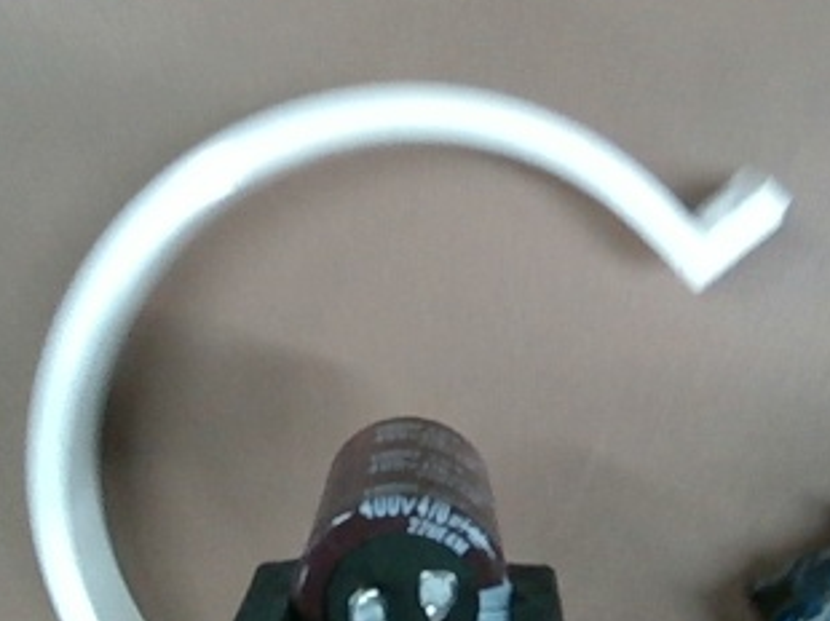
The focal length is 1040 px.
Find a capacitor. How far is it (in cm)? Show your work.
Position in the image: (402, 558)
Endpoints: (298, 559), (504, 559)
Apparent size = 504 - 298 = 206 px
True size ~ 2.9 cm
Depth = focal length * true size / apparent size = 1040 * 2.9 / 206 = 14.6 cm
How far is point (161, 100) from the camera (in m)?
0.233
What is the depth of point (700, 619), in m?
0.249
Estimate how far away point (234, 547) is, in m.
0.240
